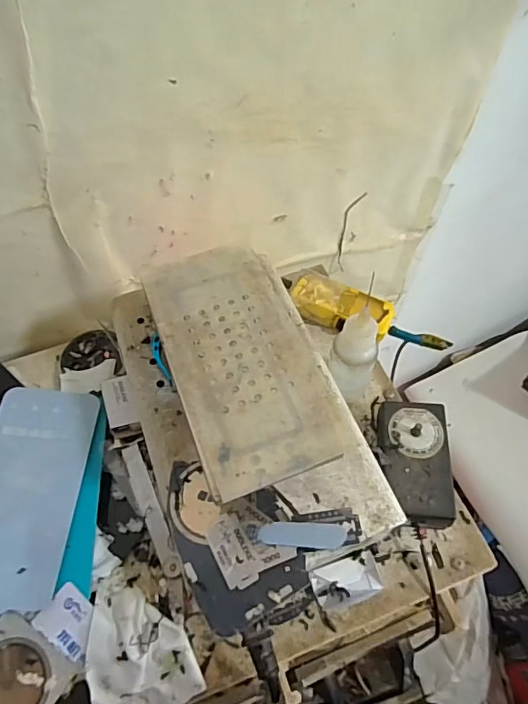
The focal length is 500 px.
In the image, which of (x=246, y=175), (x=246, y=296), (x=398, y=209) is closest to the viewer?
(x=246, y=296)

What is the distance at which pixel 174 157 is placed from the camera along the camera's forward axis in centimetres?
43.2

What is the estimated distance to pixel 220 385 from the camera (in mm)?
295

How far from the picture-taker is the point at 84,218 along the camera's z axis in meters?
0.448

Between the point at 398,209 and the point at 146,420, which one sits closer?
the point at 146,420

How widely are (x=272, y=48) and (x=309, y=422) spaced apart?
29.6cm

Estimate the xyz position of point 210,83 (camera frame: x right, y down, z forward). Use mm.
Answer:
(-42, -211, 395)

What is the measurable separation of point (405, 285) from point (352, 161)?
10.50 inches

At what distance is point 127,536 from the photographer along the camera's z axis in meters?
0.375

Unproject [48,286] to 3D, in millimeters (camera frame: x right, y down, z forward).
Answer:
(-216, -65, 501)

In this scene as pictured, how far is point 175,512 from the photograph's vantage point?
1.017 ft

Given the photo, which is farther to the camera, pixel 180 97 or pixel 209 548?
pixel 180 97

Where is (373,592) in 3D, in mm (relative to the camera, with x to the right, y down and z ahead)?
(76, 167, 349)

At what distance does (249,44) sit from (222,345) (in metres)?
0.241

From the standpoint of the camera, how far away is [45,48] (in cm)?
33.8

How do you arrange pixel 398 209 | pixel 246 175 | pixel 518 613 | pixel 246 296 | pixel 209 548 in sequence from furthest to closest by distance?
pixel 518 613 → pixel 398 209 → pixel 246 175 → pixel 246 296 → pixel 209 548

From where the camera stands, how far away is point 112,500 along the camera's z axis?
15.42 inches

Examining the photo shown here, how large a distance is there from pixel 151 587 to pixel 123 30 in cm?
39.0

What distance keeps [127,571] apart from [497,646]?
1069mm

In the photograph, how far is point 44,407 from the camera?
1.351ft

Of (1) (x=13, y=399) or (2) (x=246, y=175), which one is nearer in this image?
(1) (x=13, y=399)

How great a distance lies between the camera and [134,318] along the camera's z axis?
0.389 m

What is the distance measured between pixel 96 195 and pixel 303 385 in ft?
0.891
